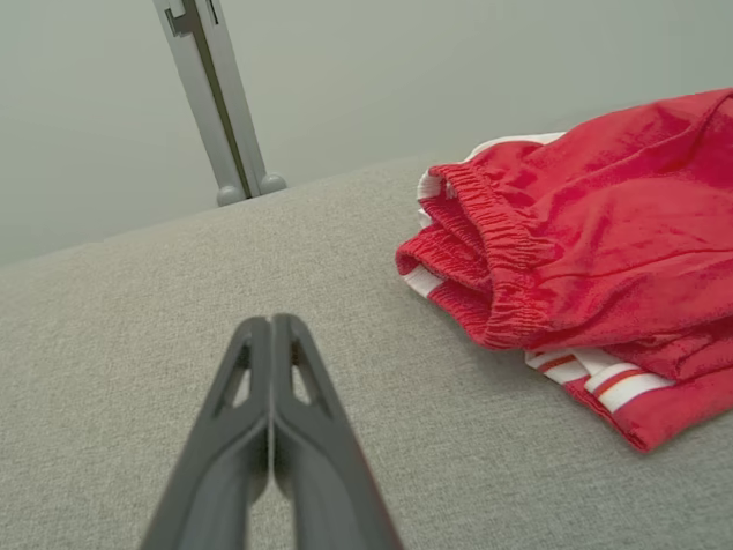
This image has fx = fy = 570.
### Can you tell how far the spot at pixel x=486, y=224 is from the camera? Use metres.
0.274 m

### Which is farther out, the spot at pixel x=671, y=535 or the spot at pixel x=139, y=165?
the spot at pixel x=139, y=165

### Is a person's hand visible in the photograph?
No, none is visible.

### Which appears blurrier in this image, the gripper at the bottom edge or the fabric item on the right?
The gripper

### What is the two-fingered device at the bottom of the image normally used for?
It is normally used for grasping and holding objects.

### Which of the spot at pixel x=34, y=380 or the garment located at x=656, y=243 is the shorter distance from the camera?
the garment located at x=656, y=243

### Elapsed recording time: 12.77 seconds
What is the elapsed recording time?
The elapsed recording time is 12.77 seconds.

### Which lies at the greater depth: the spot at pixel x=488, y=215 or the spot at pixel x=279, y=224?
the spot at pixel x=279, y=224

